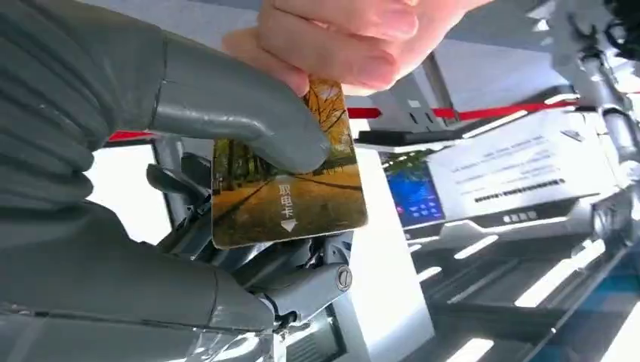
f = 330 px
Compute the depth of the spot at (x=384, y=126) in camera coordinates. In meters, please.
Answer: 1.22
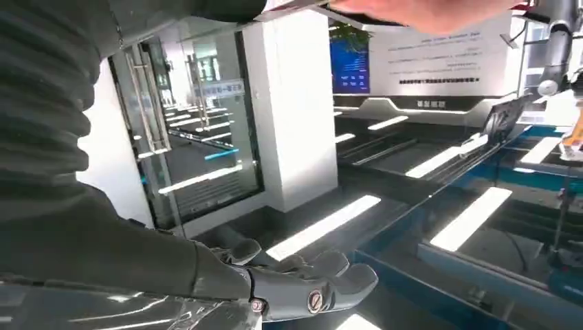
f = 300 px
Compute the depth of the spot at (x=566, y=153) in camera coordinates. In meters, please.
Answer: 1.47
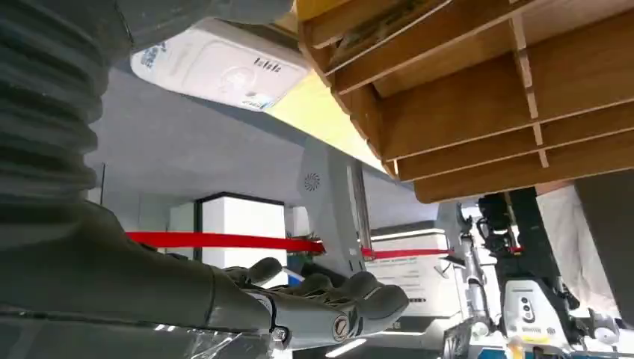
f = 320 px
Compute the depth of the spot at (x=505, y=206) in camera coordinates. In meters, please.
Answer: 1.85
